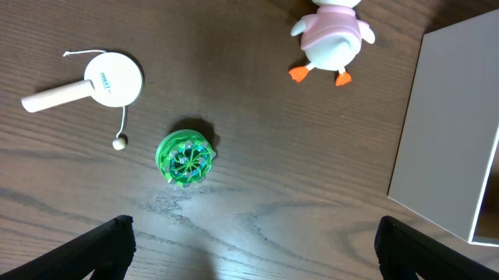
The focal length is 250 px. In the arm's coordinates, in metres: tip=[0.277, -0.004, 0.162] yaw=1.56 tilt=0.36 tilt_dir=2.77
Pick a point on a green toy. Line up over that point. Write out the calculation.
Green toy: at (185, 154)
Going straight down, the gripper lands at: (229, 153)
Gap right in the picture ≈ -0.040 m
Gap up in the picture ≈ 0.005 m
Picture right, in the arm's axes = (cos(yaw), sin(yaw)) = (cos(1.56), sin(1.56)) = (0.011, 1.000)
Picture up, in the arm's axes = (-sin(yaw), cos(yaw)) = (-1.000, 0.011)
Move = gap right × picture right + gap up × picture up = -0.040 × (0.011, 1.000) + 0.005 × (-1.000, 0.011) = (-0.005, -0.040) m
New position = tip + move = (0.277, -0.004) + (-0.005, -0.040) = (0.272, -0.044) m
Length of the move = √((-0.005)² + (-0.040)²) = 0.040 m
Lined up to begin with (within 0.02 m)? 0.040 ≥ 0.02, so no
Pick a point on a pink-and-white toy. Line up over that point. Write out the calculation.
Pink-and-white toy: at (333, 30)
Going straight down, the gripper lands at: (229, 153)
Gap right in the picture ≈ 0.087 m
Gap up in the picture ≈ 0.114 m
Picture right, in the arm's axes = (cos(yaw), sin(yaw)) = (cos(1.56), sin(1.56)) = (0.011, 1.000)
Picture up, in the arm's axes = (-sin(yaw), cos(yaw)) = (-1.000, 0.011)
Move = gap right × picture right + gap up × picture up = 0.087 × (0.011, 1.000) + 0.114 × (-1.000, 0.011) = (-0.113, 0.088) m
New position = tip + move = (0.277, -0.004) + (-0.113, 0.088) = (0.164, 0.084) m
Length of the move = √((-0.113)² + 0.088²) = 0.143 m
Lined up to begin with (within 0.02 m)? 0.143 ≥ 0.02, so no
